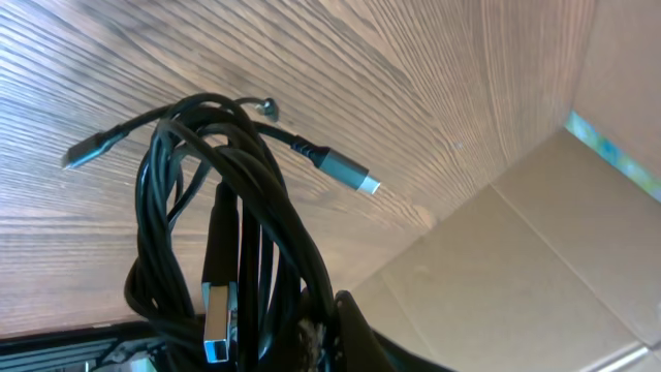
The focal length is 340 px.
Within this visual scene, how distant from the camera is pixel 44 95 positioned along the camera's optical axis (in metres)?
0.20

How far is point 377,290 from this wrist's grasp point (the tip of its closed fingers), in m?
0.90

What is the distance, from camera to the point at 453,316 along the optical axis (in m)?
0.83

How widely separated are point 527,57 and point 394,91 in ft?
0.77

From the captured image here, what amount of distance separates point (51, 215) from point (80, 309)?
17.6cm

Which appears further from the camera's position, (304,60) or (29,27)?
(304,60)

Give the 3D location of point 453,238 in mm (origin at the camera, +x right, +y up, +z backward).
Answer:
(320, -135, -878)

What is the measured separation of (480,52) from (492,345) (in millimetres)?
684

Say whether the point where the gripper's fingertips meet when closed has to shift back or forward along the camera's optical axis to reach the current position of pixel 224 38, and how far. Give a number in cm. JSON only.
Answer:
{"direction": "forward", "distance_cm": 13.5}

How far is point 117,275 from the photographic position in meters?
0.37

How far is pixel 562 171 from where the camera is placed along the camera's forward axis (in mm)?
789

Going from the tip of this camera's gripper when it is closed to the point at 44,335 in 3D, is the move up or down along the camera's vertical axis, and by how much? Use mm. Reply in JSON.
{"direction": "down", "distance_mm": 138}

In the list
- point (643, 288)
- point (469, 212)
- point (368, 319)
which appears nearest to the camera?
point (643, 288)

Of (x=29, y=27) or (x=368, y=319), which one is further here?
(x=368, y=319)

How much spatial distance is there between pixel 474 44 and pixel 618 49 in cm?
27.2

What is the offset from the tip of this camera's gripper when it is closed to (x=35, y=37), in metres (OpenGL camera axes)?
(-0.158, 0.114, -0.083)

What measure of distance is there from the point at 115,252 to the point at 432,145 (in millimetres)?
439

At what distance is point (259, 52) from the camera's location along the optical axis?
0.826ft

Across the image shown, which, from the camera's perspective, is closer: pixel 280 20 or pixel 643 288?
pixel 280 20

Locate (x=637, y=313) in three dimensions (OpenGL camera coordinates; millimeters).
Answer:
(614, -255, -667)

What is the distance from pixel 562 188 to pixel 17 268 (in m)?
0.95

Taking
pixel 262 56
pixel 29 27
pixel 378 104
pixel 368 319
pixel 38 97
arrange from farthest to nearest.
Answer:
1. pixel 368 319
2. pixel 378 104
3. pixel 262 56
4. pixel 38 97
5. pixel 29 27

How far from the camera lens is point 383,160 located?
479 millimetres

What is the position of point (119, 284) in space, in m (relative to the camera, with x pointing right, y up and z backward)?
(-0.245, -0.113, -0.384)

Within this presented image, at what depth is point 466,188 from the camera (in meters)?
0.78

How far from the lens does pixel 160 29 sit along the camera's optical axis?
206 millimetres

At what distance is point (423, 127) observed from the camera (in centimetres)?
46.5
